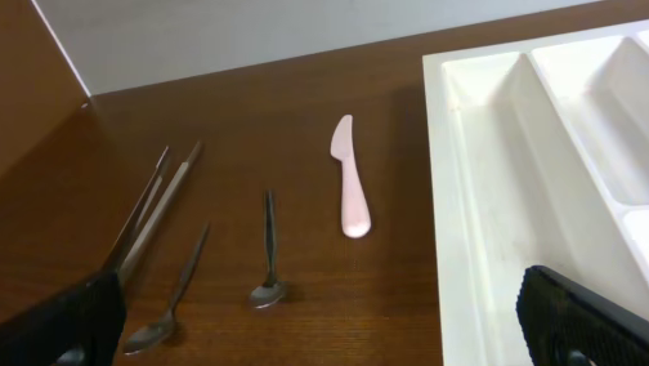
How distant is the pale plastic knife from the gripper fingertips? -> approx 22.6 centimetres
